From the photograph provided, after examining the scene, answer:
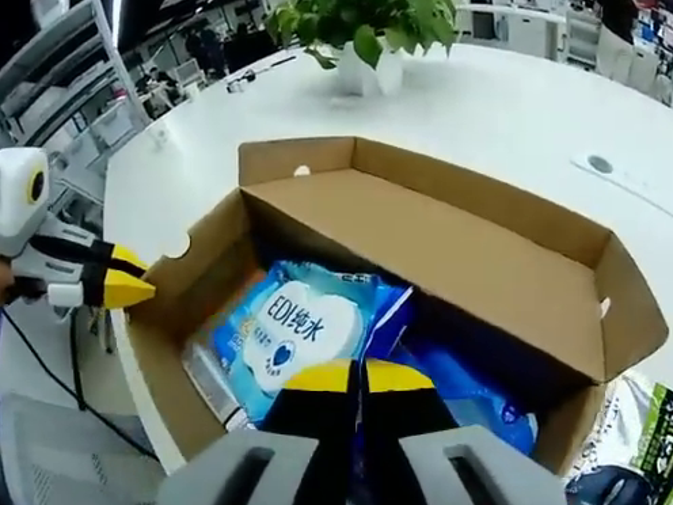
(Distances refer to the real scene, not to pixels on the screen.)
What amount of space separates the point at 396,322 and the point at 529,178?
0.897 ft

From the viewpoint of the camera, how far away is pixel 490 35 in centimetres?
294.1

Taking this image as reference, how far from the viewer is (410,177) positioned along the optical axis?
0.930 ft

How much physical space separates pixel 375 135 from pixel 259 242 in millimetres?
259

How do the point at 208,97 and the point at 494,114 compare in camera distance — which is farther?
the point at 208,97

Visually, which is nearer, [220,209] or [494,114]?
[220,209]

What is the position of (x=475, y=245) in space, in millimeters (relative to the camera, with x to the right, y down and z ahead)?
(100, -4, 189)

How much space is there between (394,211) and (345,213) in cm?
4.4

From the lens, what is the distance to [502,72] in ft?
1.63

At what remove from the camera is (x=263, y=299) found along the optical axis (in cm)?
17.7

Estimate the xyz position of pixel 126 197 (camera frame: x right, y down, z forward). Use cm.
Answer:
(-53.8, -12.8, 57.6)

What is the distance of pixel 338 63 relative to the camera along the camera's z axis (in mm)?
495

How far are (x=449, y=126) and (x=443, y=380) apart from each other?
14.90 inches

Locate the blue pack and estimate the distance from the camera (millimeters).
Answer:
[295,329], 148 millimeters

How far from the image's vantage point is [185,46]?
4.21 m

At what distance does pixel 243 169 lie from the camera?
0.24 metres

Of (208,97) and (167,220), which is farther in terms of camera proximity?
(208,97)

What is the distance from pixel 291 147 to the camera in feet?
0.87

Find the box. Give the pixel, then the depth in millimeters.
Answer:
[464, 259], 166 millimeters
